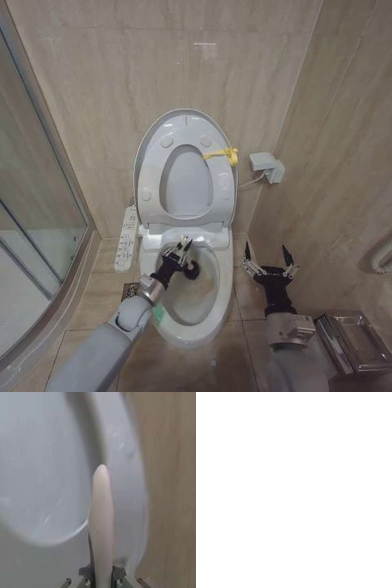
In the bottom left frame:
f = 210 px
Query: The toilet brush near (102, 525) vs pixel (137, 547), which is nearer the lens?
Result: toilet brush near (102, 525)
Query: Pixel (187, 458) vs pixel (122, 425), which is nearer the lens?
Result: pixel (122, 425)
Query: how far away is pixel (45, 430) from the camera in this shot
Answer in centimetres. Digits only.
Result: 36.6
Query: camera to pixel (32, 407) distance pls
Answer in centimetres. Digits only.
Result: 36.1
